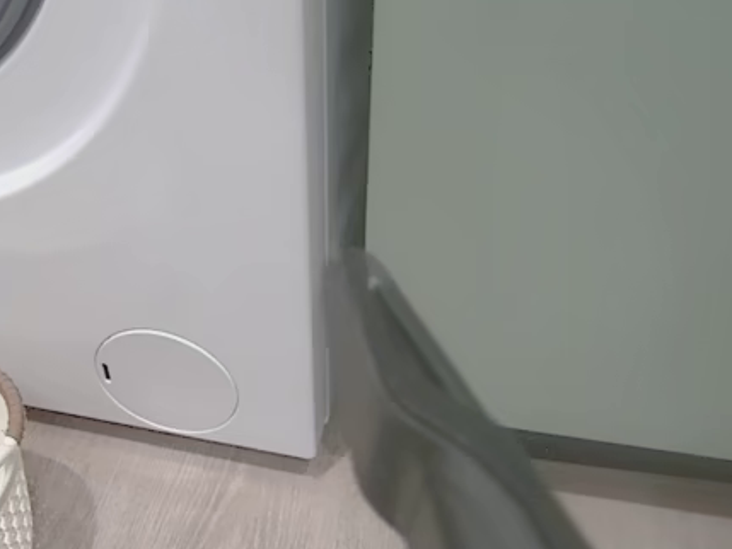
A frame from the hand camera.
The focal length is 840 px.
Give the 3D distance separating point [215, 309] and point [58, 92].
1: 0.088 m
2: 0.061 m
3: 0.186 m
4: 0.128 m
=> 3
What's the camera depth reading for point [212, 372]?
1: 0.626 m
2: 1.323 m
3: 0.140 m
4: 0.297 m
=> 1
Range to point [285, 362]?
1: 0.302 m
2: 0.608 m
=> 2
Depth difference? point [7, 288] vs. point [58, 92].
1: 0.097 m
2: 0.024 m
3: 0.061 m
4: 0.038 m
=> 1
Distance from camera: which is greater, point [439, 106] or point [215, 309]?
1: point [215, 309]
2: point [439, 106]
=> 1
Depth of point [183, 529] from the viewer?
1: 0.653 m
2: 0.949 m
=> 1
